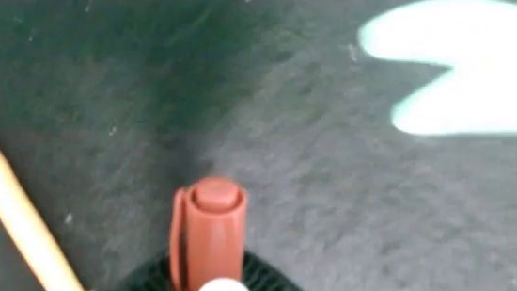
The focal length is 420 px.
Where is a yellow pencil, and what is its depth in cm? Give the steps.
Position in the image: (17, 221)
Endpoints: (6, 230), (37, 211)
Apparent size = sqrt((37 - 6)^2 + (230 - 211)^2) = 36 px
Physical size: about 1.4 cm
Distance = focal length * physical size / apparent size = 420 * 1.4 / 36 = 16.3 cm
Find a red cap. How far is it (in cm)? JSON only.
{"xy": [209, 225], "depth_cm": 10.1}
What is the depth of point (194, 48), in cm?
15.4
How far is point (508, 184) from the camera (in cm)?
17.2
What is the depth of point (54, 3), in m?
0.148
